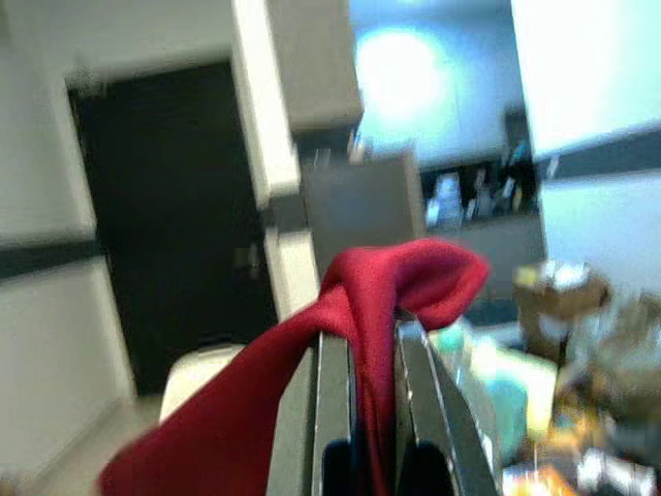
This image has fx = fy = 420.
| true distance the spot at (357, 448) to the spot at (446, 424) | 1.6 cm |
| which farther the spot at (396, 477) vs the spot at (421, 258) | the spot at (421, 258) |
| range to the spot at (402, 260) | 10.7 cm |
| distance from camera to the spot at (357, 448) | 7.1 cm |
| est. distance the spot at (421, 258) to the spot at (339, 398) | 5.1 cm |
